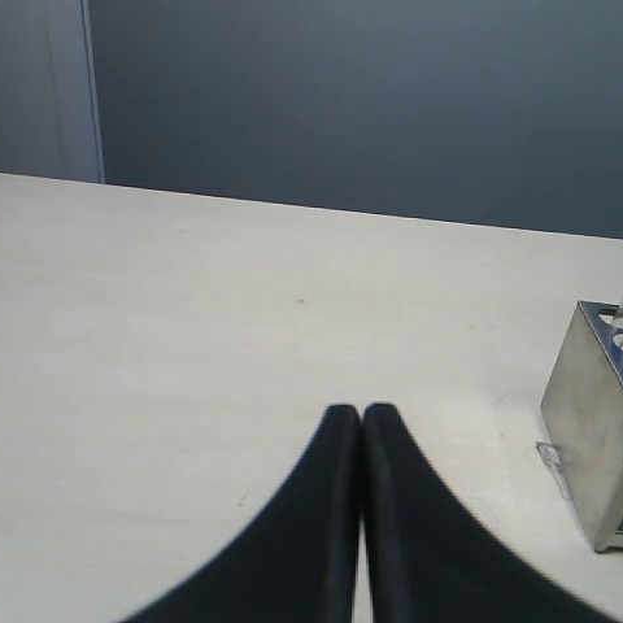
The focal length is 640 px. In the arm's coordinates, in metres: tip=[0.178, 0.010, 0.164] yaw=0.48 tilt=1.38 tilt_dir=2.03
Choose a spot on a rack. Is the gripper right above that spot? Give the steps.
Rack: pixel (615, 435)
Going straight down, the gripper lands: below the image
Error right in the image ≈ 0.158 m
Error up in the image ≈ 0.162 m
Image right, in the arm's axes = (cos(yaw), sin(yaw)) = (cos(0.48), sin(0.48)) = (0.887, 0.462)
Image up, in the arm's axes = (-sin(yaw), cos(yaw)) = (-0.462, 0.887)
Move = error right · image right + error up · image up = 0.158 · (0.887, 0.462) + 0.162 · (-0.462, 0.887) = (0.065, 0.217) m
New position = tip + move = (0.178, 0.010) + (0.065, 0.217) = (0.243, 0.227) m
Distance to move = √(0.065² + 0.217²) = 0.227 m
Lined up (within 0.02 m)? 0.227 ≥ 0.02, so no
